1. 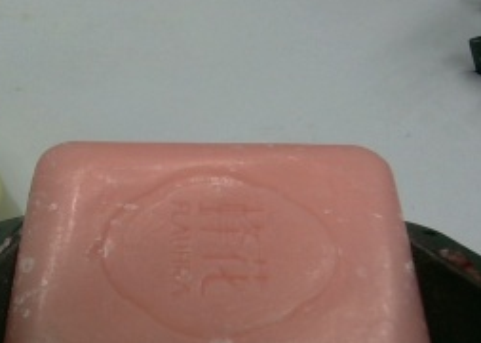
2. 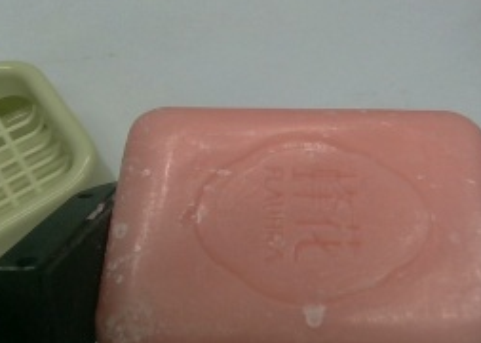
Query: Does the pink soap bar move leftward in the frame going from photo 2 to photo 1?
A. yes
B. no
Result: A
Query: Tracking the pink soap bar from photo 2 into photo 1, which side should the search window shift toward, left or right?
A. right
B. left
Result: B
